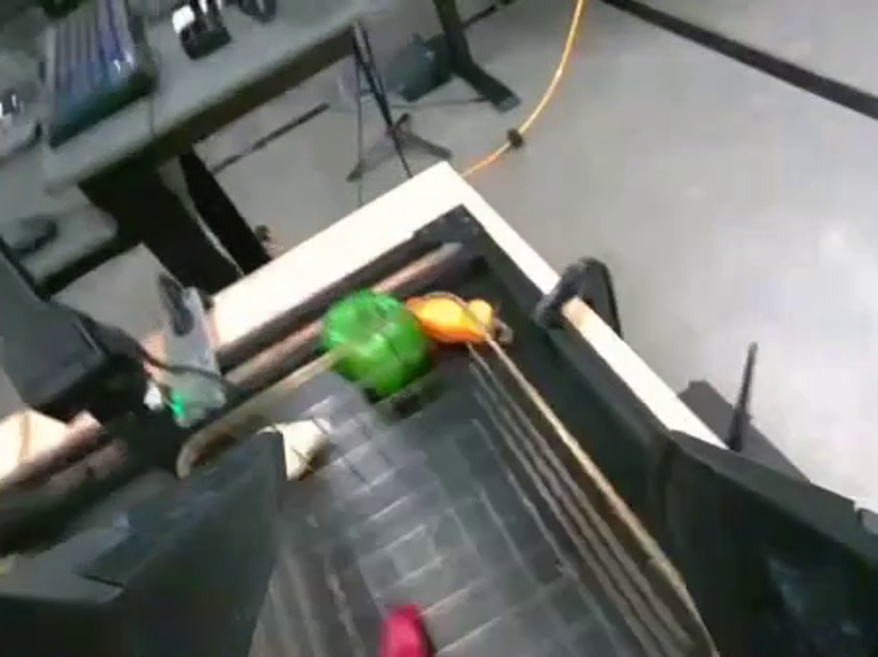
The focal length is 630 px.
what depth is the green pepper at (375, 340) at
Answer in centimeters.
It's 50.4 centimeters away.
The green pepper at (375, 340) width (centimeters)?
About 8.0 centimeters.
